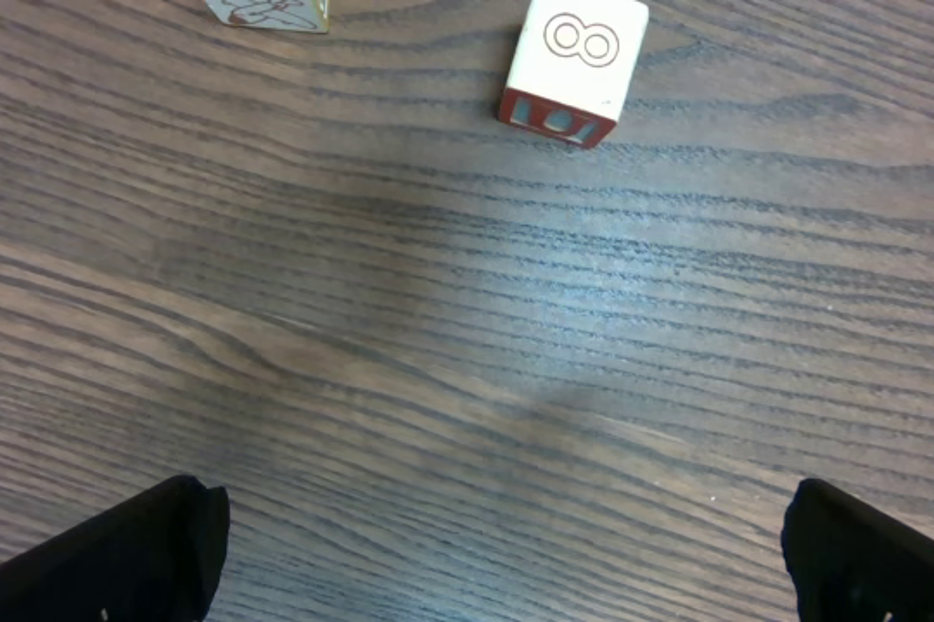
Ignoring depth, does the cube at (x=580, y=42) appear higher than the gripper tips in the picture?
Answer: Yes.
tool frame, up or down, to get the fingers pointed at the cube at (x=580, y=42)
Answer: Move up.
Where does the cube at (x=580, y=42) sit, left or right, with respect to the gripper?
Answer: Right for the cube at (x=580, y=42).
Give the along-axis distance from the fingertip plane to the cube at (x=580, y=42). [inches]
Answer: Roughly 3.3 in ahead of the tips.
